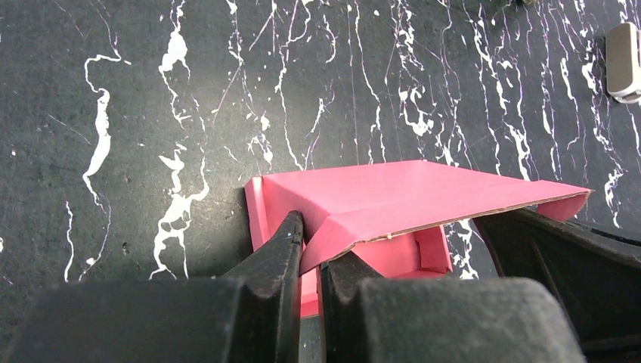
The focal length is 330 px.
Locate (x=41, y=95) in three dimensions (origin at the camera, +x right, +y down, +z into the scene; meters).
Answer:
(-0.140, -0.046, 0.166)

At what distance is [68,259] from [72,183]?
38 millimetres

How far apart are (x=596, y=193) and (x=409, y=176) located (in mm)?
328

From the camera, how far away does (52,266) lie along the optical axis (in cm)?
15.6

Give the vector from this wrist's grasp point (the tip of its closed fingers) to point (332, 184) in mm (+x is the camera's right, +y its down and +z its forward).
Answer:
(11, -18, 14)

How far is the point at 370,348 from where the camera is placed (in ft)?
0.10

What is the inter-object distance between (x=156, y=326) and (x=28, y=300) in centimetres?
17.3

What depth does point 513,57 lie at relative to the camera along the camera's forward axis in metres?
0.35

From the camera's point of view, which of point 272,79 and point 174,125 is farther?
point 272,79

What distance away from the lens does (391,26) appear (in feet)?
0.91

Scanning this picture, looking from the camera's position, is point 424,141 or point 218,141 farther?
point 424,141

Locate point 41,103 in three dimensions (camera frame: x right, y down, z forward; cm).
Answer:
(-14.0, -4.1, 16.5)

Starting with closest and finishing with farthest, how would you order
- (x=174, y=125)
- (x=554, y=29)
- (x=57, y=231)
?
(x=57, y=231) → (x=174, y=125) → (x=554, y=29)

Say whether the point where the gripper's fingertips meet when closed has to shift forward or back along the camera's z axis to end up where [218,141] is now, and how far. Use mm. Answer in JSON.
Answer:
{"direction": "forward", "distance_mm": 50}

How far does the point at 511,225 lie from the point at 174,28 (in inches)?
8.85

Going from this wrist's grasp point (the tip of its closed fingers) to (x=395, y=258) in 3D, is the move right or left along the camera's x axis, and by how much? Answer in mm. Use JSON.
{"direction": "right", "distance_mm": 59}

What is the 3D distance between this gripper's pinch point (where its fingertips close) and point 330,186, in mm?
23

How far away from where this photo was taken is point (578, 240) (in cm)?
14.1

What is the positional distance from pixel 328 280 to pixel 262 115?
156mm

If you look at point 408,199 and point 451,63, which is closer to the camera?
point 408,199

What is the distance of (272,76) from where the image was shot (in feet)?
0.73

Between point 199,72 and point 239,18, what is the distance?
5.1cm

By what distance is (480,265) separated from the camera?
27.4 cm

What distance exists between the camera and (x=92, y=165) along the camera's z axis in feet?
0.56

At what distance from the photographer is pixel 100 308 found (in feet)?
0.10

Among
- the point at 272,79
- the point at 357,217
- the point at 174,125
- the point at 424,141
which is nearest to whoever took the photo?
the point at 357,217

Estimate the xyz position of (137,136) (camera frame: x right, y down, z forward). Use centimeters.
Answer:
(-9.9, -2.7, 18.1)
